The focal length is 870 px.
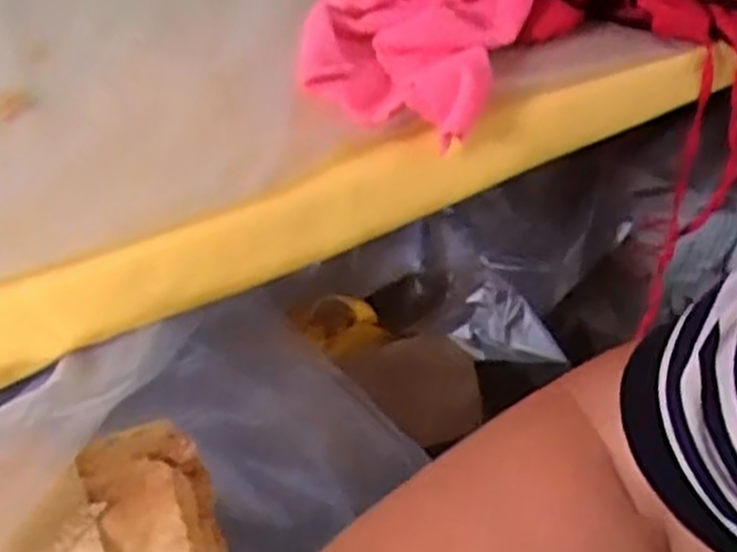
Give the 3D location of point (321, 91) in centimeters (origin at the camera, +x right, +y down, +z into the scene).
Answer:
(-3.3, -13.1, 61.2)

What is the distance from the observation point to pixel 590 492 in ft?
1.040

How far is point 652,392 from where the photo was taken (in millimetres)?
318

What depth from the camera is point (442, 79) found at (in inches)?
24.16

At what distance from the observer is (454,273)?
0.947 m

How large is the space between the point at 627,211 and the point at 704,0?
0.452 meters

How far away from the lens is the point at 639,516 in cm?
32.1

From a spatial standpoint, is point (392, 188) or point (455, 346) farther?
point (455, 346)

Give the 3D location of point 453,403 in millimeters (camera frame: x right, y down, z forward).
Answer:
(92, 139, 947)

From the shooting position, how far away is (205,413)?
0.658 meters

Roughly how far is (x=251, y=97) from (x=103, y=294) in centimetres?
16.8

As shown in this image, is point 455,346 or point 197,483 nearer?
point 197,483

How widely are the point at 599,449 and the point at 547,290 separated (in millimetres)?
712

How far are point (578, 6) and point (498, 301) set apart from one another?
1.117 feet

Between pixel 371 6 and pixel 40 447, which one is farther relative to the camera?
pixel 371 6

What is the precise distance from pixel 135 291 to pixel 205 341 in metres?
0.101

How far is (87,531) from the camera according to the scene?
0.512 m

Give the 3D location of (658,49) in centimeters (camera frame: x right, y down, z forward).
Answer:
(22.5, -17.5, 66.0)

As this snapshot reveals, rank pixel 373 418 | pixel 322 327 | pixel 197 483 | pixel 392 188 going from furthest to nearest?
pixel 322 327
pixel 373 418
pixel 392 188
pixel 197 483

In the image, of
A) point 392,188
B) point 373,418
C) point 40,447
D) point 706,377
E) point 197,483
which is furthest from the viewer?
point 373,418

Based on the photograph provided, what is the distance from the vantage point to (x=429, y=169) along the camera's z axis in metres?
0.632

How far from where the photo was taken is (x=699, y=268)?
45.45 inches

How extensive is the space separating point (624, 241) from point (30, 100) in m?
0.727
